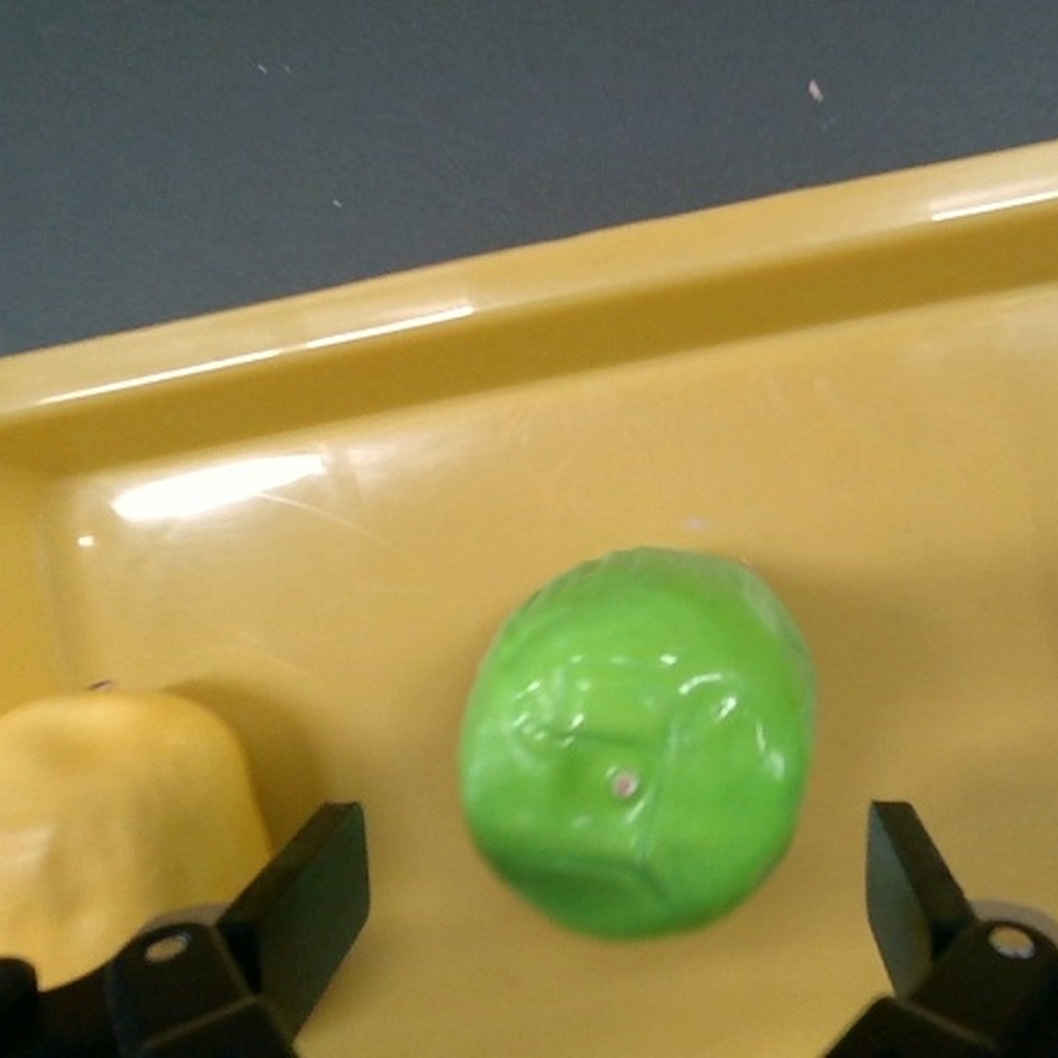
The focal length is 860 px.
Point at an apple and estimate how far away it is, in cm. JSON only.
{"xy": [640, 741], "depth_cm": 14.5}
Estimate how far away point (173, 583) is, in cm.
21.4
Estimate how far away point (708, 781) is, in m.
0.145
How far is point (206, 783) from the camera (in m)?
0.179
